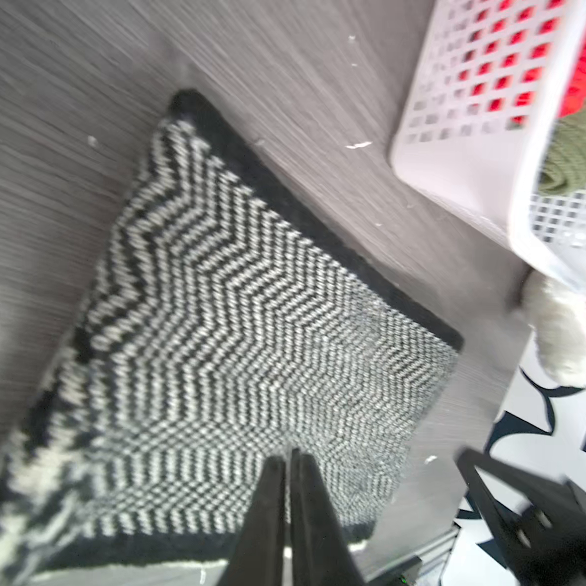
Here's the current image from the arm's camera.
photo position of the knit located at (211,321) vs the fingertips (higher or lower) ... Higher.
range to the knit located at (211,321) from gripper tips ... 97 millimetres.
